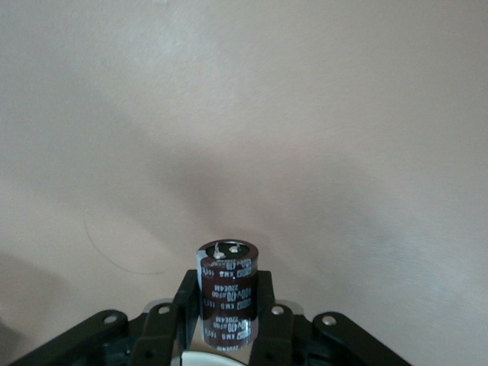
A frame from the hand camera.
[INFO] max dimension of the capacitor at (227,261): 5 cm.
